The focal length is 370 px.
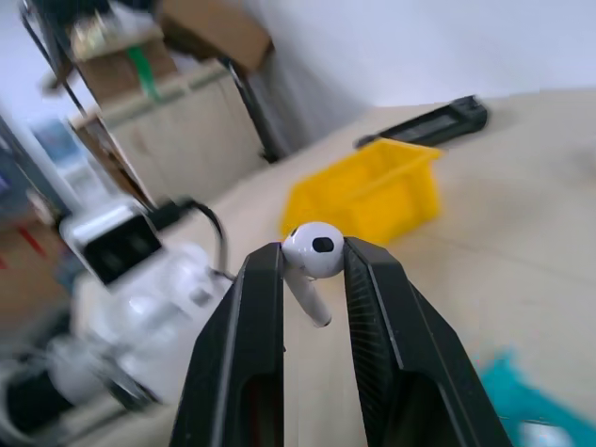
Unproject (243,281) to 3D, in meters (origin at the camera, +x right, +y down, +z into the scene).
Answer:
(-0.011, 0.012, 0.075)

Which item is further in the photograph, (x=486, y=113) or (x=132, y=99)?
(x=132, y=99)

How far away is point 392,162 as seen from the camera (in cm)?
50.0

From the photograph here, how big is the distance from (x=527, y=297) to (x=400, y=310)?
0.28 m

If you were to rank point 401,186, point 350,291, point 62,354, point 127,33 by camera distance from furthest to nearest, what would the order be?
point 127,33 → point 401,186 → point 62,354 → point 350,291

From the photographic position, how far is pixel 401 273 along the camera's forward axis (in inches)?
2.98

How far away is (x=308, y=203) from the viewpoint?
1.614 feet

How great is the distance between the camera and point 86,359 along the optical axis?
0.943ft

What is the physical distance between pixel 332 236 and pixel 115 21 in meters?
1.16

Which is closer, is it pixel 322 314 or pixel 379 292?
pixel 379 292

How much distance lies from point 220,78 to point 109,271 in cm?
102.0

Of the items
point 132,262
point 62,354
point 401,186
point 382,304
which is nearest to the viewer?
point 382,304

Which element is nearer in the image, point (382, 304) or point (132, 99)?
point (382, 304)

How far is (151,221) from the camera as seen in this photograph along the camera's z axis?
242mm

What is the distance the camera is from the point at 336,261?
9.9 cm

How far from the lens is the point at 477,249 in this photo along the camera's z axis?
1.181 feet

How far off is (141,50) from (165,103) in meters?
0.15

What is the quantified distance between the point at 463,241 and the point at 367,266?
339 mm

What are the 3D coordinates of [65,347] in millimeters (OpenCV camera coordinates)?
(-185, 99, 291)

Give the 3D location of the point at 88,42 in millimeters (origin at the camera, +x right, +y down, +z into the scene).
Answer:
(-544, -471, 952)

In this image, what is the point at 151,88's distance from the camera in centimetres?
104.7

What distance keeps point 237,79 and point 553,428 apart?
114.6 cm

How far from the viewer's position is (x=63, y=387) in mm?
285
